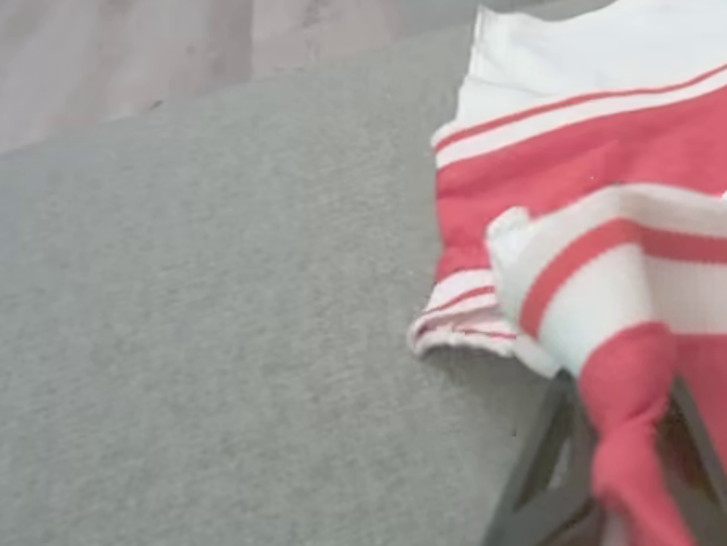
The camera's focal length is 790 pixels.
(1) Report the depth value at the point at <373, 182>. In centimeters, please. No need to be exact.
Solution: The depth is 26 cm.
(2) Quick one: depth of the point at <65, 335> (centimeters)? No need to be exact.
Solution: Roughly 25 cm.
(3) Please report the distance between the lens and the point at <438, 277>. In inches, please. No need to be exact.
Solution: Looks like 8 in.
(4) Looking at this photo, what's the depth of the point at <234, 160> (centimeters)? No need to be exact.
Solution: Depth: 31 cm.
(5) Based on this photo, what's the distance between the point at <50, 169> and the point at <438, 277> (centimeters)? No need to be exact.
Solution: roughly 22 cm
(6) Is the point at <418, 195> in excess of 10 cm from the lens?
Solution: Yes.
